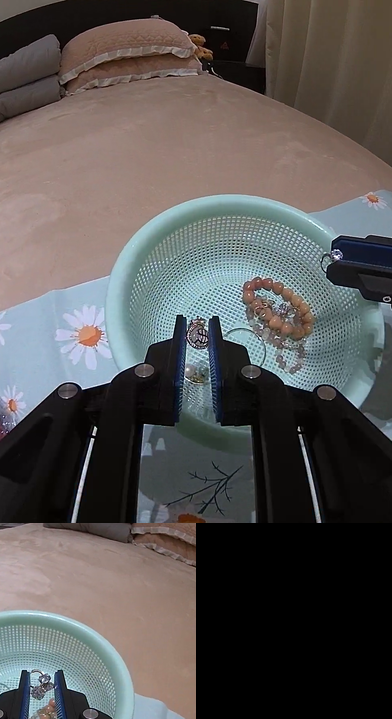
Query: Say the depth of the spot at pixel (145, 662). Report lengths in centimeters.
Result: About 31.9 cm.
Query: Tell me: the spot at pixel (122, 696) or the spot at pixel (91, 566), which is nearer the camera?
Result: The spot at pixel (122, 696).
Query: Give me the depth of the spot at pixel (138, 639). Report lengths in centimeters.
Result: About 36.5 cm.
